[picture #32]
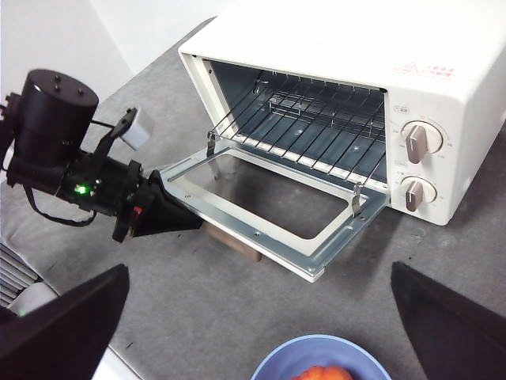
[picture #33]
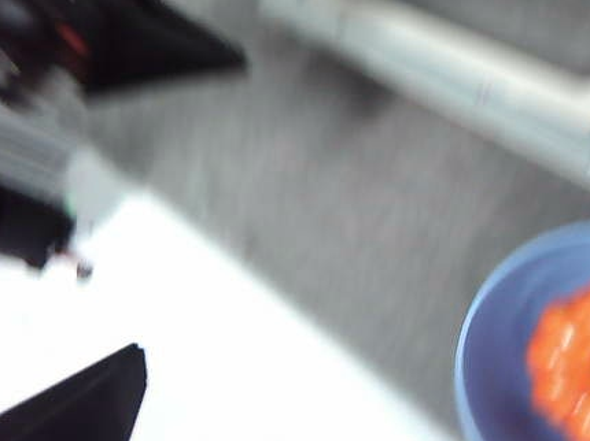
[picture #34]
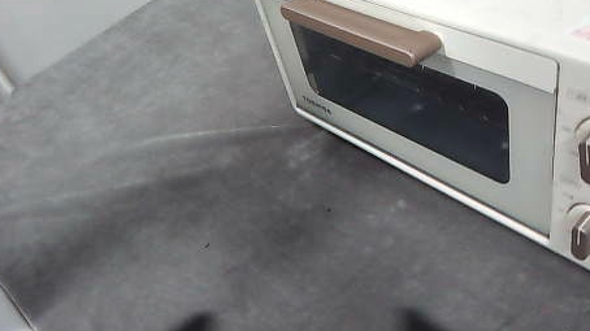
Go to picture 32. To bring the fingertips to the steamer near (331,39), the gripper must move 0.075m to the right, 0.083m up and 0.302m forward.
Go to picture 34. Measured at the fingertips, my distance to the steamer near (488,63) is 0.279m.
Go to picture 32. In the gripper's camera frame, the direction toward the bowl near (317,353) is down.
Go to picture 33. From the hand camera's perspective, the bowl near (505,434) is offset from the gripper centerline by 0.131m down.
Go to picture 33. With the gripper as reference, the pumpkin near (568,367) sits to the right.
